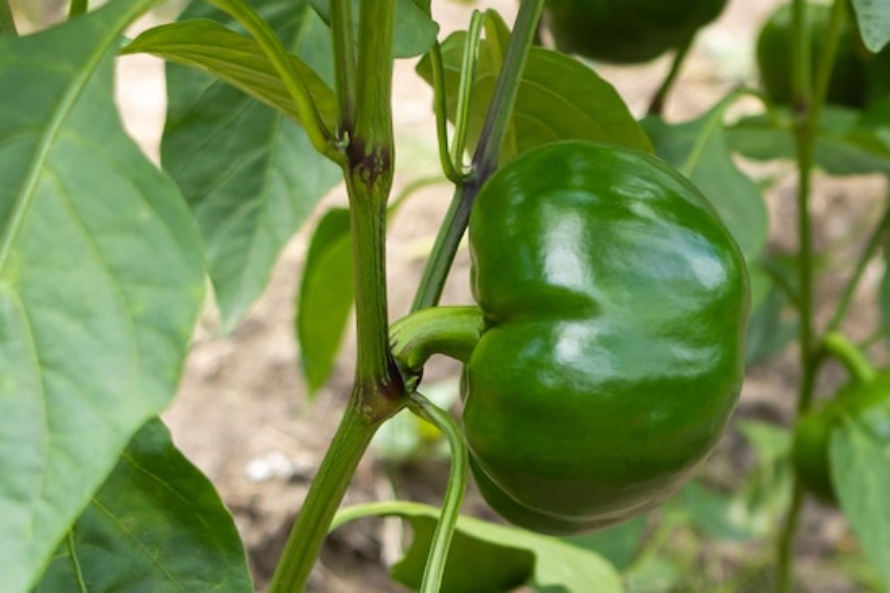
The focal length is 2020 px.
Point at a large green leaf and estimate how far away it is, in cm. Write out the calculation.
Position in the image: (498, 558)
Edges: (336, 522), (621, 587)
Apparent size = sqrt((621 - 336)^2 + (587 - 522)^2) = 292 px
Physical size: about 8.1 cm
Distance = focal length * physical size / apparent size = 2020 * 8.1 / 292 = 56.0 cm
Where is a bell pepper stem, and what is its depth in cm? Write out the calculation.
Position in the image: (435, 336)
Edges: (391, 350), (483, 319)
Apparent size = sqrt((483 - 391)^2 + (350 - 319)^2) = 97 px
Physical size: about 2.1 cm
Distance = focal length * physical size / apparent size = 2020 * 2.1 / 97 = 43.7 cm
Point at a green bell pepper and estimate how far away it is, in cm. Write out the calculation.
Position in the image: (599, 336)
Edges: (579, 530), (615, 148)
Apparent size = sqrt((615 - 579)^2 + (530 - 148)^2) = 384 px
Physical size: about 8.3 cm
Distance = focal length * physical size / apparent size = 2020 * 8.3 / 384 = 43.7 cm
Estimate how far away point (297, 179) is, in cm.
55.2
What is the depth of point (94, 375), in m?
0.335
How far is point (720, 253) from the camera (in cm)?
44.3
